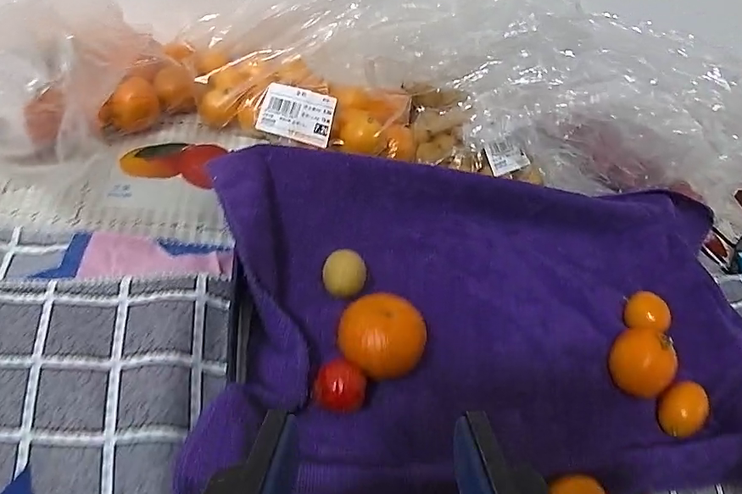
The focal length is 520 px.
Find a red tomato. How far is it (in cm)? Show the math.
Pixel: (340, 386)
Edges: (335, 411), (345, 360)
Span in pixels = sqrt((345 - 335)^2 + (411 - 360)^2) = 52 px
Actual span: about 2.3 cm
Depth = focal length * actual span / span in pixels = 520 * 2.3 / 52 = 23.0 cm
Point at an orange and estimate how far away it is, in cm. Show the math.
Pixel: (382, 333)
Edges: (348, 306), (418, 363)
Span in pixels = sqrt((418 - 348)^2 + (363 - 306)^2) = 90 px
Actual span: about 4.3 cm
Depth = focal length * actual span / span in pixels = 520 * 4.3 / 90 = 24.8 cm
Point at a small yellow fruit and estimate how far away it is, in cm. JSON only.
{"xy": [344, 268], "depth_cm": 27.0}
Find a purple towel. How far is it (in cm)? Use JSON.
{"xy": [519, 275], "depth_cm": 33.0}
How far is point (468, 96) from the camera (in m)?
0.371
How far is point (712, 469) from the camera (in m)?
0.242
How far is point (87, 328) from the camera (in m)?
0.231
